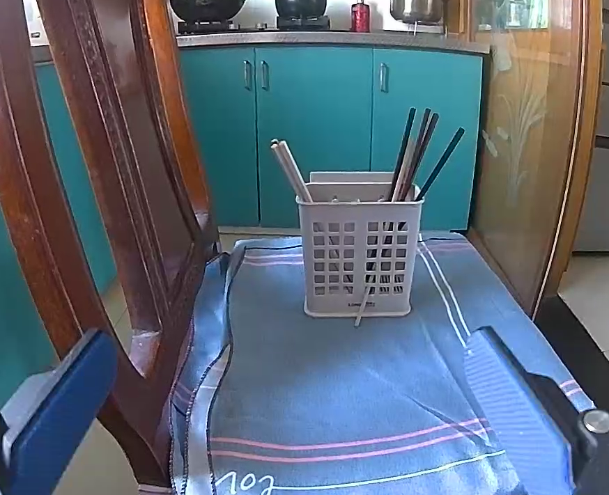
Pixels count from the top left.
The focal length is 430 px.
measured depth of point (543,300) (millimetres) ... 1075
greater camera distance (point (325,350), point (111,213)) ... point (325,350)
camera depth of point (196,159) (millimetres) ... 565
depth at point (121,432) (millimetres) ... 267
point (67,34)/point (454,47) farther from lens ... point (454,47)
